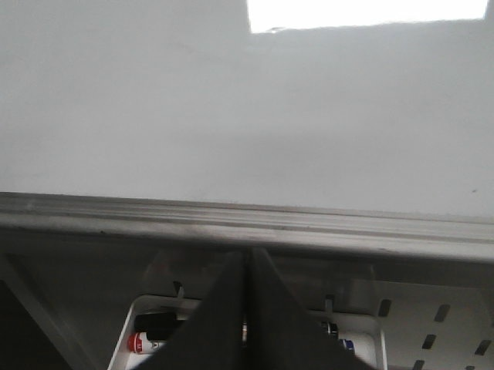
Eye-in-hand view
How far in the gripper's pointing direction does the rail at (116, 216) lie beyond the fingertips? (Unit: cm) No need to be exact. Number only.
8
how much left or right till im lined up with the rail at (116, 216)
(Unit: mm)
68 to the left
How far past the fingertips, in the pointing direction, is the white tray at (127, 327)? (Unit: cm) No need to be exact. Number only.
14
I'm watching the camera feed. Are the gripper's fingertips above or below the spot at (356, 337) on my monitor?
above
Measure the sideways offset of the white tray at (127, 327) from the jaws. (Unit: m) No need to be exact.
0.10 to the left
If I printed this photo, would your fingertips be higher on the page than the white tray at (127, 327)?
yes
